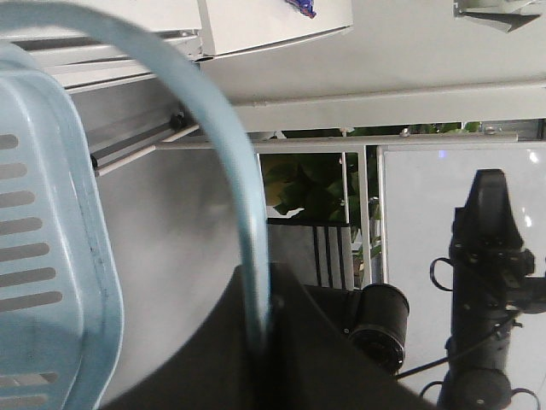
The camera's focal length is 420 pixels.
**Question:** At what distance from the camera does the spot at (x=523, y=291) appear in inches? Number only.
**Answer:** 16.0

**Question:** Given 20 in, is the spot at (x=308, y=149) nearer the camera than that? Reply YES or NO.
**Answer:** NO

**Question:** Tell me how far it is between the spot at (x=35, y=192) and the spot at (x=184, y=217). Give it in inches. Number only.
**Answer:** 60.4

**Question:** The spot at (x=484, y=210) — depth in inches? Number only.
**Answer:** 16.0

